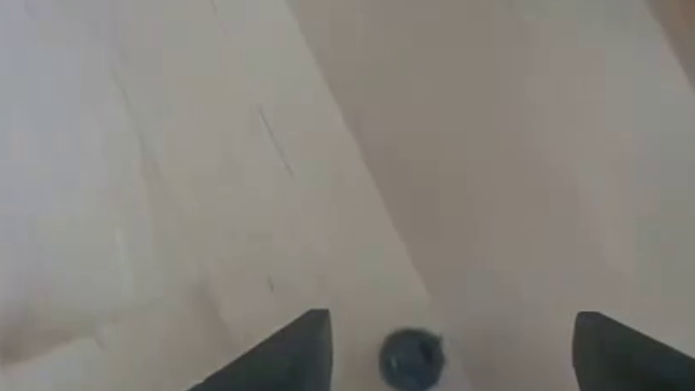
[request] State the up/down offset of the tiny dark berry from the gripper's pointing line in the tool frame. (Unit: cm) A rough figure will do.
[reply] 2 down
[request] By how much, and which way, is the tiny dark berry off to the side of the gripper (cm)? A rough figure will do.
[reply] 1 left
